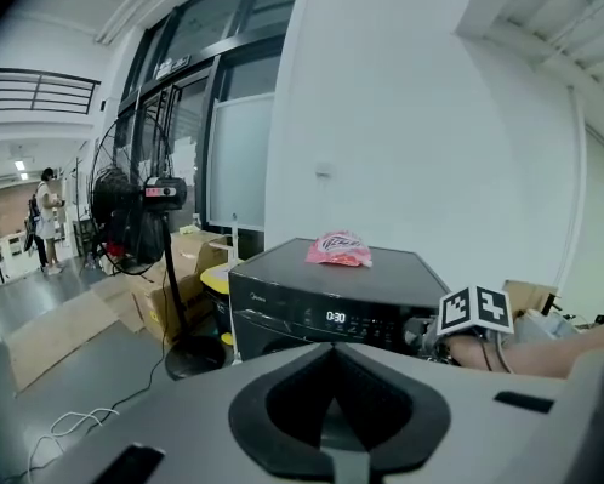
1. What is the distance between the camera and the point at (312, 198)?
114.2 cm
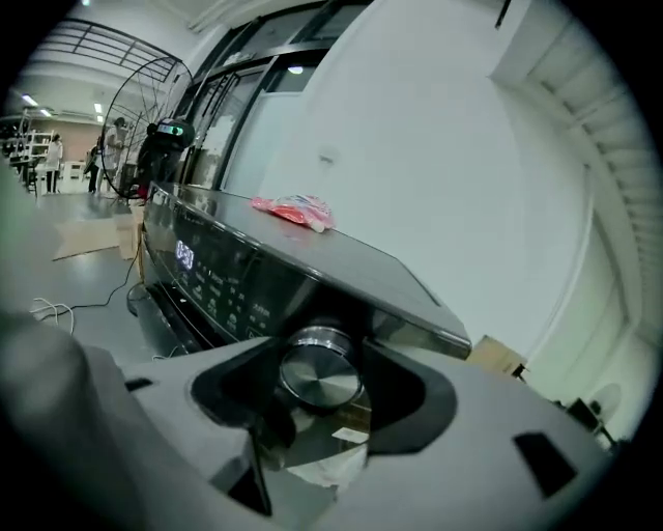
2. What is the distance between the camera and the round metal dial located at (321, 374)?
9.7 cm
